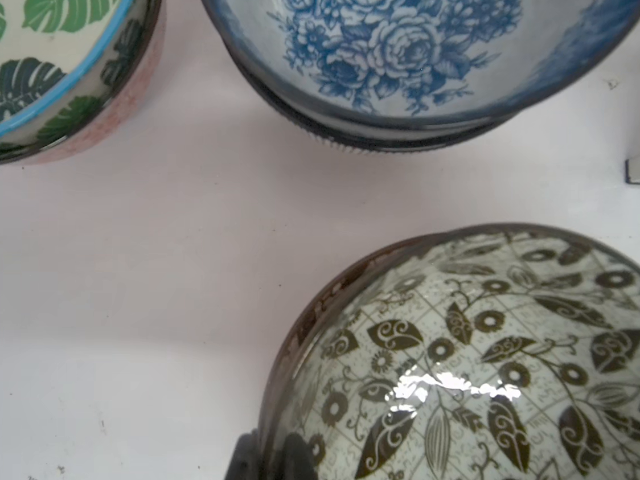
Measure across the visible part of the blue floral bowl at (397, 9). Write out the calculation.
Actual span ≈ 9.3 cm
Opposite edges: (216, 30), (631, 30)
Span in the image = 631 − 216 = 415 px
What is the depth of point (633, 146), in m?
0.159
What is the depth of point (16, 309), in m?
0.167
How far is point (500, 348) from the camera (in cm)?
12.7
